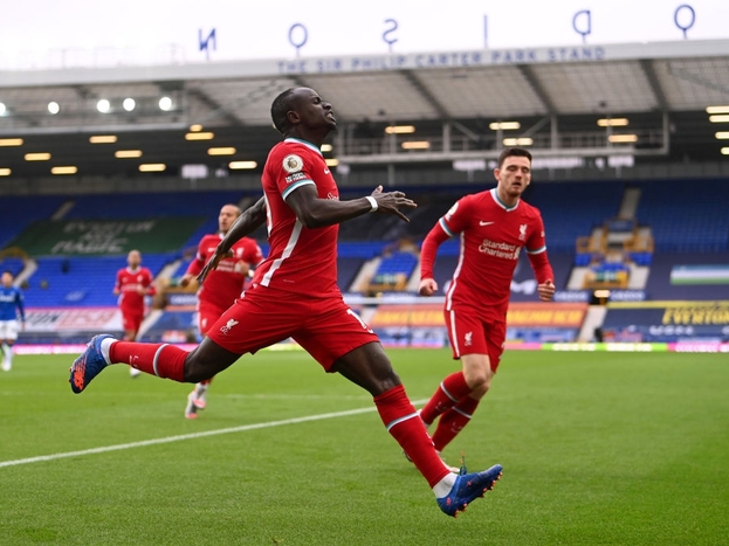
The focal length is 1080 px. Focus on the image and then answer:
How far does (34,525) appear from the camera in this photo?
5.62m

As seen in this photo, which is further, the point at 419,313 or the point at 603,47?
the point at 419,313

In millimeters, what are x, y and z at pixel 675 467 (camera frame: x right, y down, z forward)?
(2374, 1481, 8264)

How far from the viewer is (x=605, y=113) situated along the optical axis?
39618 mm

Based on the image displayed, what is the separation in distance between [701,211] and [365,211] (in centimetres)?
4261

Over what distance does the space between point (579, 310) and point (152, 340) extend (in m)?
15.9

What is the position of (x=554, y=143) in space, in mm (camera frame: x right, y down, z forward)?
(6811, -4667, 38925)

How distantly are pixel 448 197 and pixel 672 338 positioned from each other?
14642 mm

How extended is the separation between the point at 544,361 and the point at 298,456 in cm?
1886

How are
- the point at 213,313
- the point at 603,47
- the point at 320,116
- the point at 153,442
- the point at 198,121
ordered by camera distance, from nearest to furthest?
the point at 320,116 < the point at 153,442 < the point at 213,313 < the point at 603,47 < the point at 198,121

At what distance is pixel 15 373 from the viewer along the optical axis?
70.6 feet

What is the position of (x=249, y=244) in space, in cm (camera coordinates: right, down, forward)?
(-146, -36, 1374)

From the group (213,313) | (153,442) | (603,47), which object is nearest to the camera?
(153,442)

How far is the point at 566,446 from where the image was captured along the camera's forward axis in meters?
9.65

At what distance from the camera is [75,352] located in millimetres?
35131

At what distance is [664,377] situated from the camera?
20359mm

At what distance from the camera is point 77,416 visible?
12062 mm

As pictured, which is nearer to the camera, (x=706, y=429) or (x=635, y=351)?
(x=706, y=429)

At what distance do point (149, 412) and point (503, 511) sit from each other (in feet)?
24.2

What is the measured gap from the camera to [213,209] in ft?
172

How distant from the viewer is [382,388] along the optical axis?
579 centimetres

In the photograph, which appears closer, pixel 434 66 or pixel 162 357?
pixel 162 357

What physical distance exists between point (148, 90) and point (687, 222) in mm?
22407
